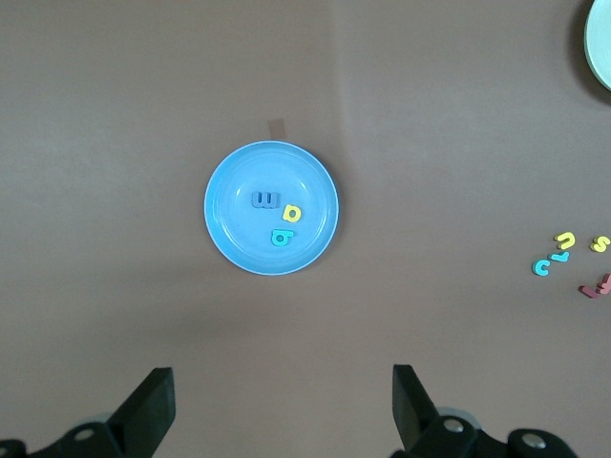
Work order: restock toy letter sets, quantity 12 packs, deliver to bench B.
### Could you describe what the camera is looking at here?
The camera looks down on a plain, grayish-tan surface with a round blue plate holding a few colorful letter-shaped pieces. More small colorful pieces lie loose on the right, and part of a pale aqua round item shows in the upper right corner. Two black gripper fingers reach in from the bottom edge.

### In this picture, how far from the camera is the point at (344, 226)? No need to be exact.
569 millimeters or so.

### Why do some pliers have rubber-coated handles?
The coating gives a more comfortable and secure grip.

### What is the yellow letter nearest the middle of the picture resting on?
A blue plate

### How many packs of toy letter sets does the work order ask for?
12 packs

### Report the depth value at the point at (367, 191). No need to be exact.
Roughly 563 millimeters.

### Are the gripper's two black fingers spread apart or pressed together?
Spread apart

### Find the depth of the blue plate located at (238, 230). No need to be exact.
About 564 millimeters.

